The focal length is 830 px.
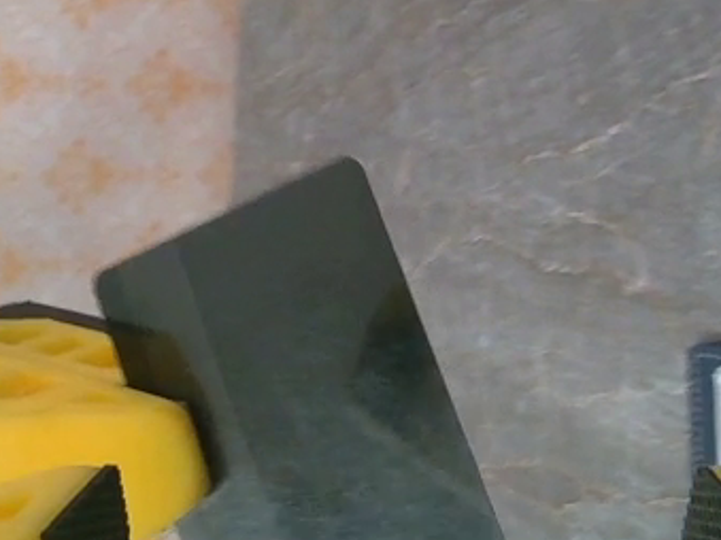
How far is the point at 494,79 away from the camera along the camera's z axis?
33.5 cm

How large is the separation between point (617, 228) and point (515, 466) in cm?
11.6

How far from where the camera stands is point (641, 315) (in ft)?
0.91

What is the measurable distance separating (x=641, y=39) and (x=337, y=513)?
206mm

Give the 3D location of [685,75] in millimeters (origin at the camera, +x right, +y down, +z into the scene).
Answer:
(102, -61, 251)

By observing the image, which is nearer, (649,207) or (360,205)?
(360,205)

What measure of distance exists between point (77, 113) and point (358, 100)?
10.79 inches

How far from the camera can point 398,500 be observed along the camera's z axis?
0.376 ft

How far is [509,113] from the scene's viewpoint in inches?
12.93

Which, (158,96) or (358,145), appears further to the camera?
(158,96)

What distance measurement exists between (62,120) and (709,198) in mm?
497

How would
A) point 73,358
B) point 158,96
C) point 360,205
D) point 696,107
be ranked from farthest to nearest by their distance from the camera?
1. point 158,96
2. point 696,107
3. point 73,358
4. point 360,205

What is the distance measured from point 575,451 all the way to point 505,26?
16.8 centimetres

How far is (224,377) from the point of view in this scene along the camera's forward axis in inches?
4.91

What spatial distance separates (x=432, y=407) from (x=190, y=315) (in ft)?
0.13

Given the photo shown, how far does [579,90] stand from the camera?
0.29 m

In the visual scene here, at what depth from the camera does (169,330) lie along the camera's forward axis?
0.13 meters

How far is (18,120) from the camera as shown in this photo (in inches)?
23.66

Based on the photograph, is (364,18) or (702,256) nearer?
(702,256)

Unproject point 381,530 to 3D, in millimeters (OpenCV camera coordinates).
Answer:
(3, 35, 117)

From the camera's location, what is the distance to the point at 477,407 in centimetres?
36.5

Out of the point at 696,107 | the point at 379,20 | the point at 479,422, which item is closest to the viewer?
the point at 696,107

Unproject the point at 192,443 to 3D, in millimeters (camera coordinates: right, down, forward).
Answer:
(-25, 25, 128)
